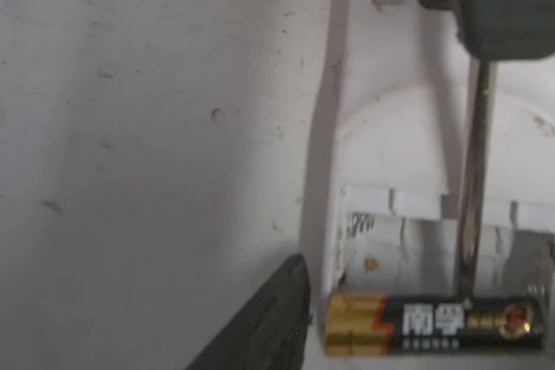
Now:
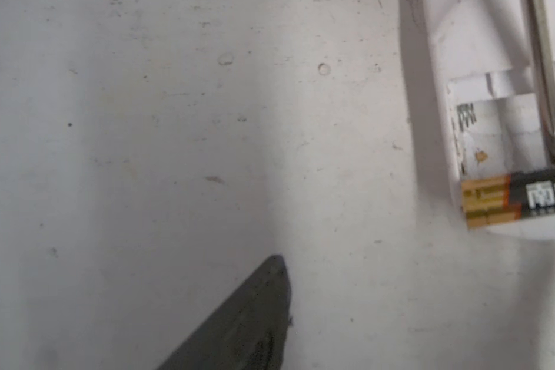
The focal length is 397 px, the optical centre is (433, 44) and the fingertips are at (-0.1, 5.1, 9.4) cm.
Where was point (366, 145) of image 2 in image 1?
[242, 216]
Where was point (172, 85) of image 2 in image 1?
[33, 81]
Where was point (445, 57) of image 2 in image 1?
[347, 158]
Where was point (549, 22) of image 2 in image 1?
[489, 143]
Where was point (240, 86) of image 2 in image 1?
[115, 107]
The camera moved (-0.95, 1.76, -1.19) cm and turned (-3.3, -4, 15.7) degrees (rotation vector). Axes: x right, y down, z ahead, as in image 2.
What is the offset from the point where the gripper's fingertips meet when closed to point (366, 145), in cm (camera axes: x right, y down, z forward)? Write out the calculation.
In image 1: (242, 216)
Lens distortion: small
Without the rotation = (242, 216) rotated by (3.3, 4, -15.7) degrees = (326, 225)
Shift in y = 225 - 145 = 80 px
Pixels from centre = 225 - 44 = 181 px
Depth = (focal length * move down - pixels from centre * move ahead) / shift = (397 * 1.76 - 181 * (-1.19)) / 80 = (698.72 - (-215.39)) / 80 = 914.11 / 80 = 11.4 cm
Right of the camera ~ -2.0 cm
Down from the camera ~ 2.7 cm
Offset = (right, down, depth) - fingertips = (-2.0, 2.7, 11.4) - (-0.1, 5.1, 9.4) = (-1.9, -2.4, 2.0) cm
Between the fingers? no
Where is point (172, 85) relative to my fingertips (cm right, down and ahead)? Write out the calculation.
In image 1: (33, 81)
Lens distortion: small
Without the rotation = (33, 81) rotated by (3.3, 4, -15.7) degrees = (108, 152)
Shift in y = 152 - 85 = 67 px
Pixels from centre = 152 - 44 = 108 px
Depth = (focal length * move down - pixels from centre * move ahead) / shift = (397 * 1.76 - 108 * (-1.19)) / 67 = (698.72 - (-128.52)) / 67 = 827.24 / 67 = 12.3 cm
Right of the camera ~ -8.2 cm
Down from the camera ~ 1.2 cm
Offset = (right, down, depth) - fingertips = (-8.2, 1.2, 12.3) - (-0.1, 5.1, 9.4) = (-8.1, -3.9, 2.9) cm
Between the fingers? no
